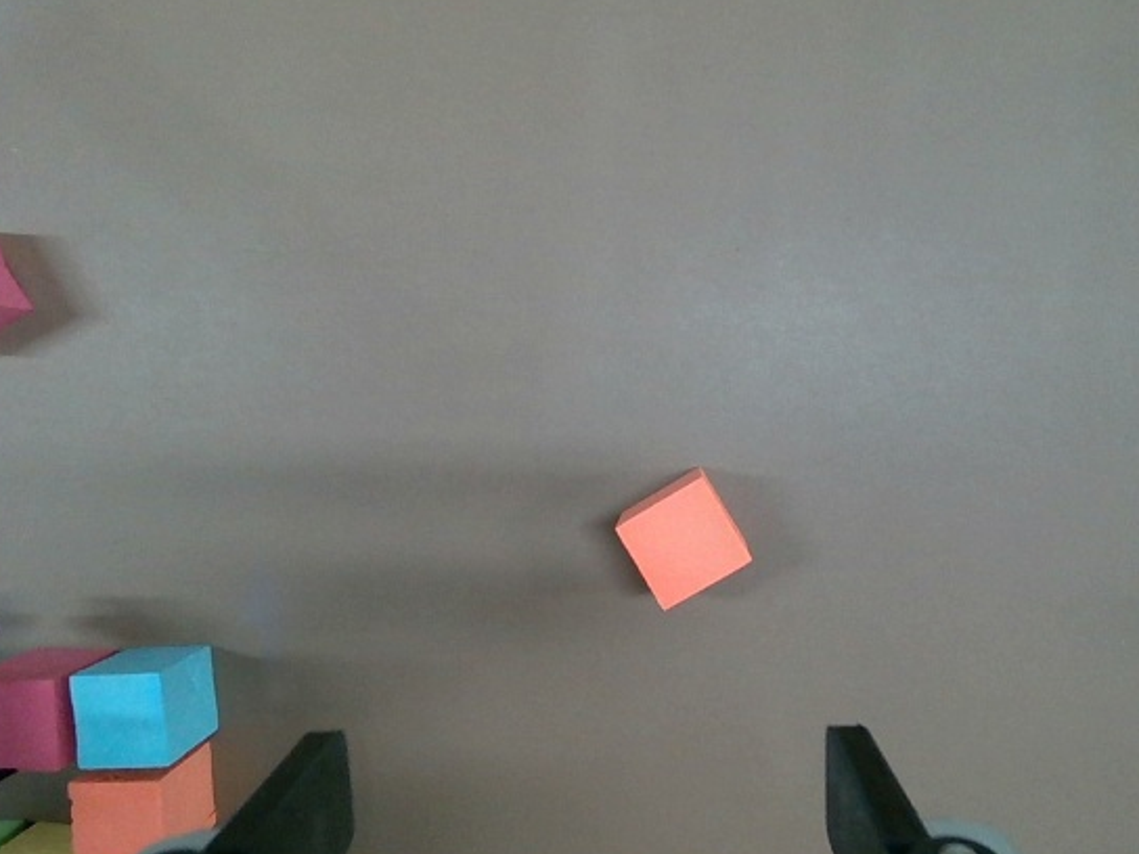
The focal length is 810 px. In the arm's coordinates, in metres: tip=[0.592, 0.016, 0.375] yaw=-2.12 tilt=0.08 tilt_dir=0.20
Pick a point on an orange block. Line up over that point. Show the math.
Orange block: at (683, 541)
Spot straight below the gripper: (651, 515)
Offset right in the picture ~ 0.019 m
Offset up in the picture ~ -0.015 m
Picture right, in the arm's axes = (cos(yaw), sin(yaw)) = (cos(-2.12), sin(-2.12)) = (-0.522, -0.853)
Picture up, in the arm's axes = (-sin(yaw), cos(yaw)) = (0.853, -0.522)
Move = offset right * picture right + offset up * picture up = 0.019 * (-0.522, -0.853) + (-0.015) * (0.853, -0.522) = (-0.023, -0.008) m
Goal = tip + move = (0.592, 0.016) + (-0.023, -0.008) = (0.569, 0.008) m
Distance to move = sqrt((-0.023)**2 + (-0.008)**2) = 0.024 m
Lined up before moving (within 0.02 m)? 0.024 >= 0.02, so no
